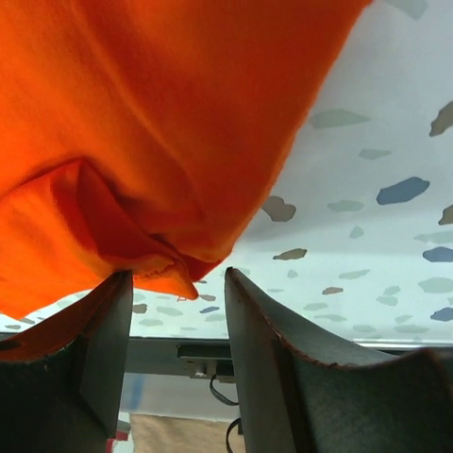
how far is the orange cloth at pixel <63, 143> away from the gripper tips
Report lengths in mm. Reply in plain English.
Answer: About 67 millimetres.
